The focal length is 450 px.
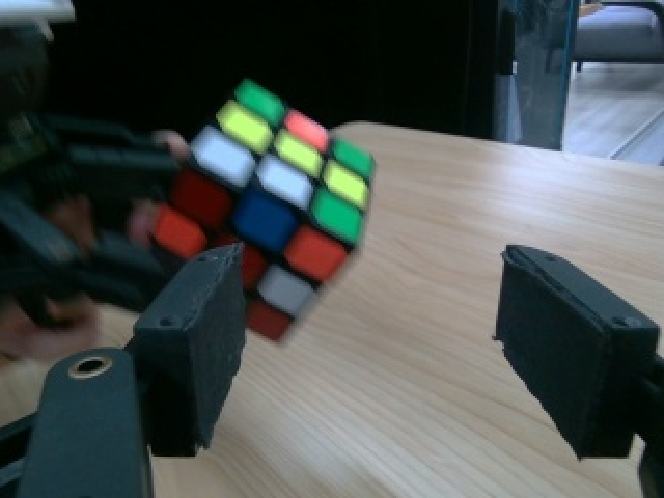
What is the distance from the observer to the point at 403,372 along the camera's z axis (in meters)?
0.252

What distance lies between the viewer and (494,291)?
30.1 centimetres

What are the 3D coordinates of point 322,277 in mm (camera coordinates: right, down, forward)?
(-3, 8, 137)

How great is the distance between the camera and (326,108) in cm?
142.6

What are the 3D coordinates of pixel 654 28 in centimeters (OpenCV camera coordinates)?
(180.2, -123.6, 248.7)

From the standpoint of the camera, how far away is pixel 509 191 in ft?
1.385

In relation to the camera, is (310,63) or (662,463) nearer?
(662,463)

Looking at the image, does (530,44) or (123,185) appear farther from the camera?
(530,44)

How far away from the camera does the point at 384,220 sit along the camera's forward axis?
1.338 ft

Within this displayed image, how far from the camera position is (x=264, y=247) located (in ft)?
0.439

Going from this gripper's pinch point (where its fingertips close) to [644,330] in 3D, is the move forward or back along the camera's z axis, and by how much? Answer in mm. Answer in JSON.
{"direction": "back", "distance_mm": 45}

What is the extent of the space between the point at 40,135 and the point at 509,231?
0.320 m

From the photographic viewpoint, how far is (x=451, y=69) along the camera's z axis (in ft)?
4.386

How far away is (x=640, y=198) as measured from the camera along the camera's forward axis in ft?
1.252

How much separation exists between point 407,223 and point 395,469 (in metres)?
0.234

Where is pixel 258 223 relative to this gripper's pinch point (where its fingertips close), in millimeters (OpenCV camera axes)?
(-31, -14, 17)

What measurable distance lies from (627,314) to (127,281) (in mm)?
130

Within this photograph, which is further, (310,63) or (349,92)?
(349,92)

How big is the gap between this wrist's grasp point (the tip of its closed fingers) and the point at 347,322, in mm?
188

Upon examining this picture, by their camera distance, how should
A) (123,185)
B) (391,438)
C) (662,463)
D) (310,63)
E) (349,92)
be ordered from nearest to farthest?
1. (662,463)
2. (123,185)
3. (391,438)
4. (310,63)
5. (349,92)

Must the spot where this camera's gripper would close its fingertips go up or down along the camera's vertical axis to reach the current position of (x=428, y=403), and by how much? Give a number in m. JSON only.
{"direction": "down", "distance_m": 0.073}

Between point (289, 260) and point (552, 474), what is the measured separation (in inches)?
6.04

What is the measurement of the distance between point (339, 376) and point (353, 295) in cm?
7.6

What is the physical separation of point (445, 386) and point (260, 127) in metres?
0.170

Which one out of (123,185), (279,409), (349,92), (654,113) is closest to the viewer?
(123,185)

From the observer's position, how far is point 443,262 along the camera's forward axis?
34.0cm

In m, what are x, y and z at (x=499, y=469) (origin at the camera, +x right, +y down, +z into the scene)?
(0.073, 0.097, 0.197)
